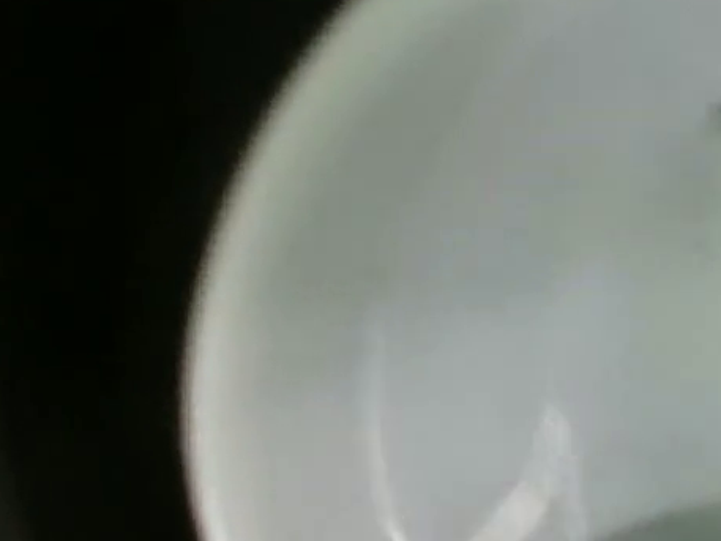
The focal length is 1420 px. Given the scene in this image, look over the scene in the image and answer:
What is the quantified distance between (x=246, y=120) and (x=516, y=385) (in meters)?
0.03

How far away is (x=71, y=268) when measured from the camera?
98 mm

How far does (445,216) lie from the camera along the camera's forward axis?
0.364 ft

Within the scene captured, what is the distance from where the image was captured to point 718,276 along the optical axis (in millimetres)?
118

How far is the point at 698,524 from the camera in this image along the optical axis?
0.418 feet

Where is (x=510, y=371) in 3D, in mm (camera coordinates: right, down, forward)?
(12, 8, 119)

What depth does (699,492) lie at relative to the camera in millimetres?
126

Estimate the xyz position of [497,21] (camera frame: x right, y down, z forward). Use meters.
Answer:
(0.010, -0.018, 0.103)

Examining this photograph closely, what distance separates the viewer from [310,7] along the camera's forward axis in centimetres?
10.8

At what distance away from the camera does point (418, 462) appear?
119 mm

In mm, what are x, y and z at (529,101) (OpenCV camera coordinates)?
(13, -13, 108)

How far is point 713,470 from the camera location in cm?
12.6

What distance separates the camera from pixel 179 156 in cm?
10.8
